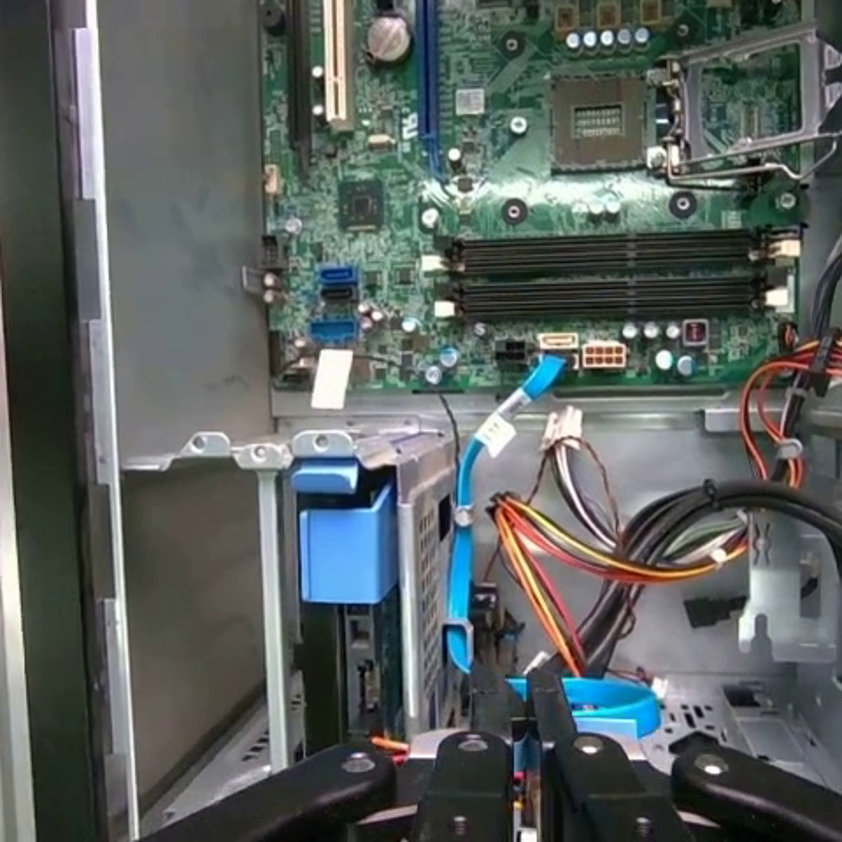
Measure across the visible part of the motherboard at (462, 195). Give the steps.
Actual span ≈ 24.7 cm
Opposite edges: (265, 195), (804, 195)
Span in the image = 804 − 265 = 539 px
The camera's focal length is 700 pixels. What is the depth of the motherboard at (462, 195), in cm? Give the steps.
Distance from the camera = focal length × actual span / span in the image = 700 × 24.7 / 539 = 32.1 cm
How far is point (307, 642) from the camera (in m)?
0.199
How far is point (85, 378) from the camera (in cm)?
18.7
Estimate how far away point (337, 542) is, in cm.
19.2
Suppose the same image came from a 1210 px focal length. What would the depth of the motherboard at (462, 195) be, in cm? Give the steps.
Distance from the camera = focal length × actual span / span in the image = 1210 × 24.7 / 539 = 55.4 cm
